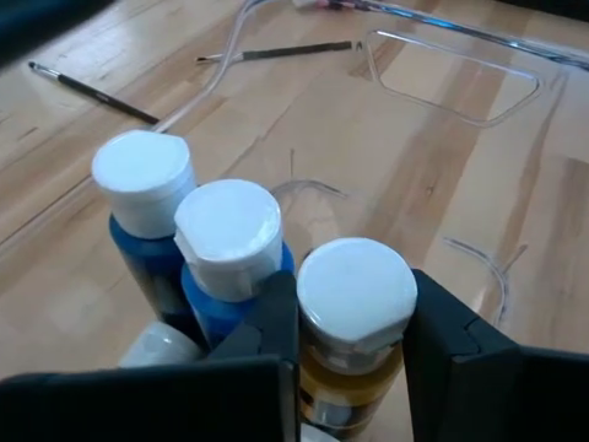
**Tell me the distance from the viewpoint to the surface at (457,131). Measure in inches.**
11.3 in

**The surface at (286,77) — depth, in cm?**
32.5 cm

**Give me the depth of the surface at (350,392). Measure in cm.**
9.6 cm

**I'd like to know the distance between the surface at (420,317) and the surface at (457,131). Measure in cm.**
24.2 cm

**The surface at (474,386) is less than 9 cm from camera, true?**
yes

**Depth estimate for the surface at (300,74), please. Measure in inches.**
12.9 in

